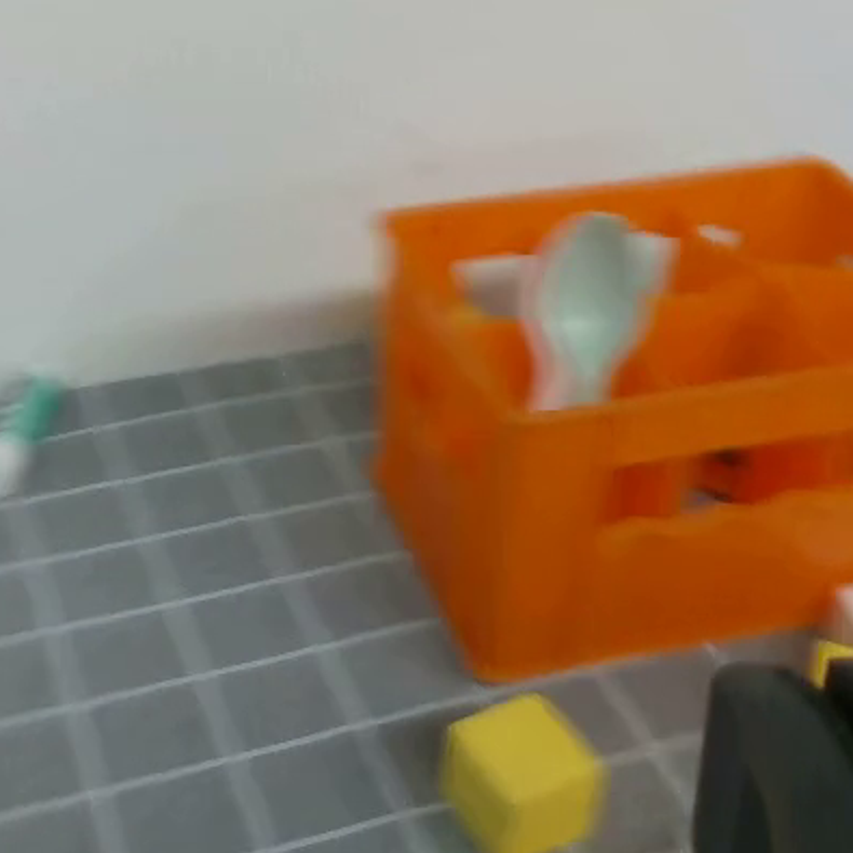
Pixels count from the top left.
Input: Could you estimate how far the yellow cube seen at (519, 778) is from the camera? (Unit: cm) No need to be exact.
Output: 41 centimetres.
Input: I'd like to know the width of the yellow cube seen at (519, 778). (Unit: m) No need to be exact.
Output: 0.05 metres.
